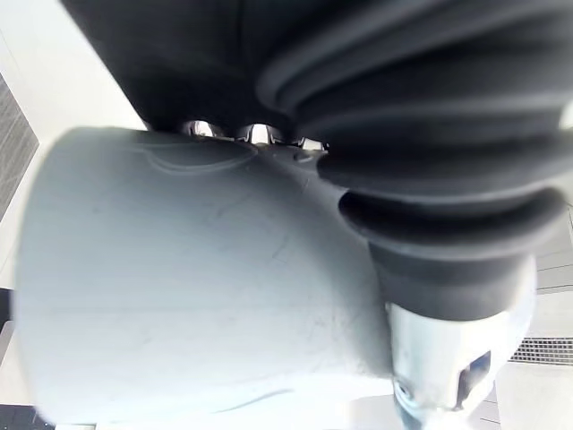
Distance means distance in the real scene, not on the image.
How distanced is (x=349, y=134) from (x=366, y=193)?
0.013 m

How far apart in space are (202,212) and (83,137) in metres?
0.043

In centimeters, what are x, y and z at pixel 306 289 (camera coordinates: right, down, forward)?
(0.4, 1.9, 7.7)

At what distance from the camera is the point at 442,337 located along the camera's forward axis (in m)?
0.066

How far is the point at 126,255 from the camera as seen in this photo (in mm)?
72

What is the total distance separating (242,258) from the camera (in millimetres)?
74

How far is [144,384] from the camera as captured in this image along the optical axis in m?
0.071

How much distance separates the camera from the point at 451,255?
0.180ft

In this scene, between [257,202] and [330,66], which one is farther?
[257,202]

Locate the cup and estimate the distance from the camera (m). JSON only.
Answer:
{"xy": [178, 288], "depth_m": 0.071}

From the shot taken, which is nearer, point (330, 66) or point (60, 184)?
point (330, 66)

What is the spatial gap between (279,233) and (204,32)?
0.050 metres

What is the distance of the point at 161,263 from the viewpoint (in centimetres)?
7.2

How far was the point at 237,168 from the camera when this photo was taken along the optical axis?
0.274ft

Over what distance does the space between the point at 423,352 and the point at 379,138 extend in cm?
5.6

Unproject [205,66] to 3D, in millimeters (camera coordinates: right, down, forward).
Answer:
(-21, -37, 65)

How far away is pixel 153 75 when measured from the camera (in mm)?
71

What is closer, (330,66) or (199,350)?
(330,66)
